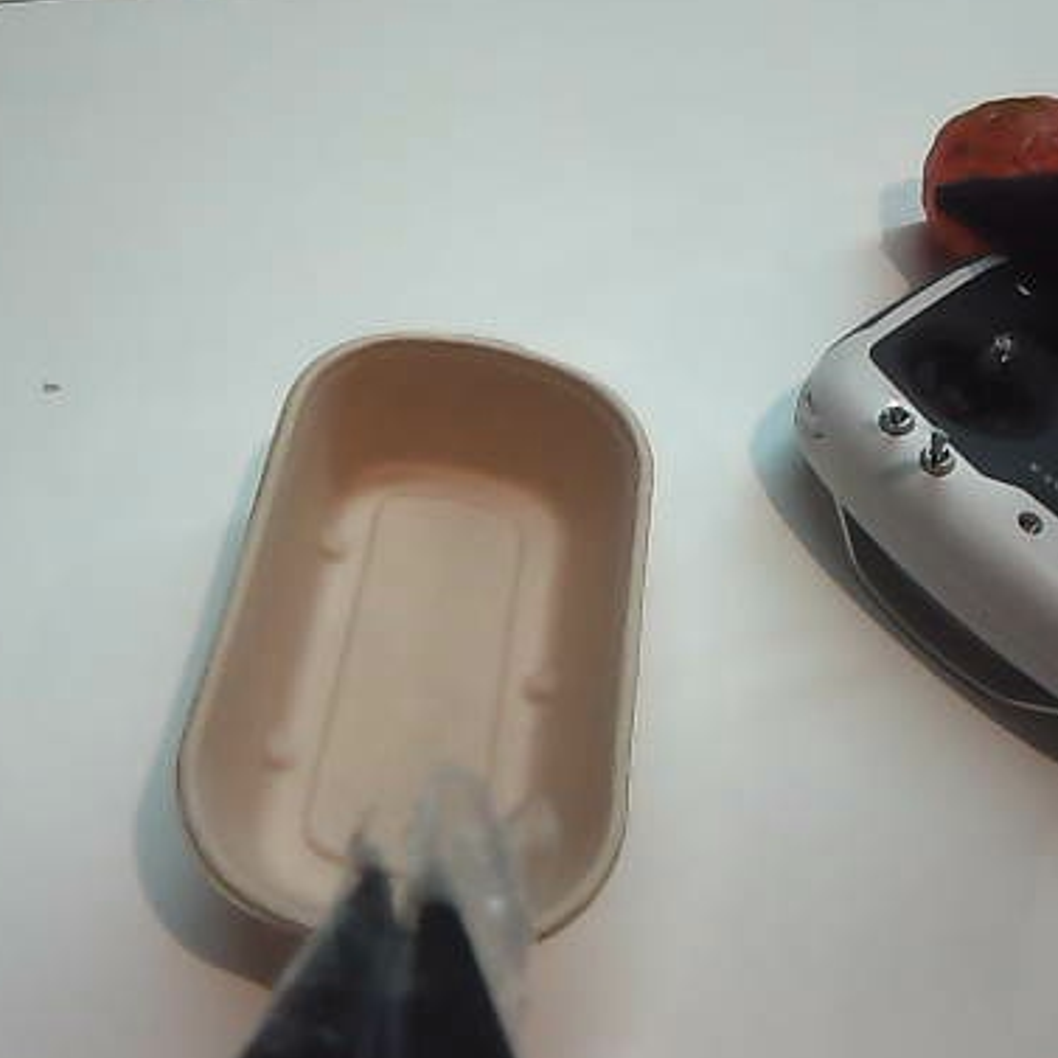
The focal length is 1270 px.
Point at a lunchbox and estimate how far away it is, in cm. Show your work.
Position in the image: (635, 548)
Edge pixels: (203, 646), (636, 687)
Size in pixels = sqrt((636 - 203)^2 + (687 - 646)^2) = 435 px
Physical size ≈ 11.6 cm
Depth = focal length * physical size / size in pixels = 1270 * 11.6 / 435 = 33.9 cm
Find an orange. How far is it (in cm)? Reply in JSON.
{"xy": [997, 155], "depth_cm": 49.6}
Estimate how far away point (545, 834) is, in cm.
34.5
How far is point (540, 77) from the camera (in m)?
0.574
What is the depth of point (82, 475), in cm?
40.9
